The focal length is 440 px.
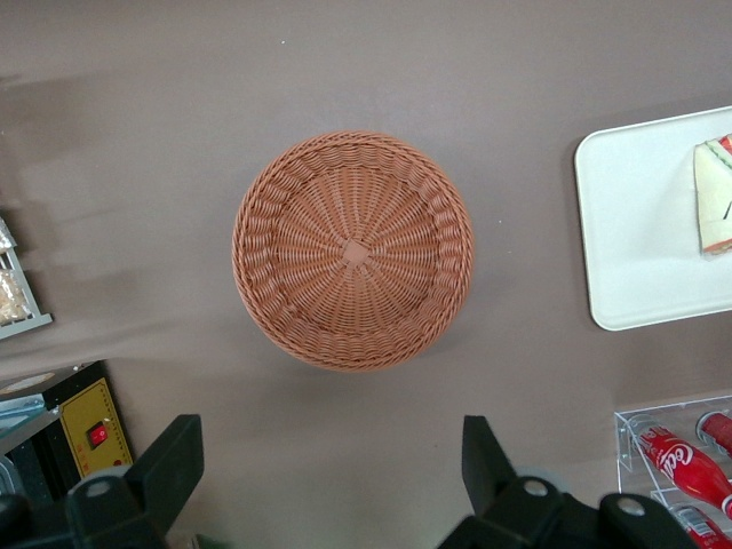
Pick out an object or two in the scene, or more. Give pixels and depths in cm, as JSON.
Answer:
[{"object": "basket", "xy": [353, 248], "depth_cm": 57.9}, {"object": "tray", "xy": [641, 229], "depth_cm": 58.0}]

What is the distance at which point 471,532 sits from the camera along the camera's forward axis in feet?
0.27

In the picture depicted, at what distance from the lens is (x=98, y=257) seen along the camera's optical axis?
1.942 feet

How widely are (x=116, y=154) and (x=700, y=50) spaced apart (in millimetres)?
746

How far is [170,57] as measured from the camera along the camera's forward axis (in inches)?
21.69

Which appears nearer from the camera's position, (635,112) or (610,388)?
(635,112)

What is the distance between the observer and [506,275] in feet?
1.95

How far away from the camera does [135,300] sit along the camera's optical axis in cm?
60.2

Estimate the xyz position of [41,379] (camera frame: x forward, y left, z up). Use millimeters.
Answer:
(566, 421, -127)

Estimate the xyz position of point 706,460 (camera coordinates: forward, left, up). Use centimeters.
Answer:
(51.7, -39.4, -21.0)

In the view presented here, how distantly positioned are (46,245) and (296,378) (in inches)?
14.94

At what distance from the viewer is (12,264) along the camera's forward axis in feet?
1.89

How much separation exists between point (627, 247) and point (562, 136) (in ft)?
0.56

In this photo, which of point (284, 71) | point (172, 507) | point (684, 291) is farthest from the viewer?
point (684, 291)

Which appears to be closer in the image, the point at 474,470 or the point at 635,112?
the point at 474,470

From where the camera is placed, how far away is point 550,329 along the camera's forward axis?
60.5 centimetres

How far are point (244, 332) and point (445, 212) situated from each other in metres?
0.31

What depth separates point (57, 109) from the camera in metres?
0.56
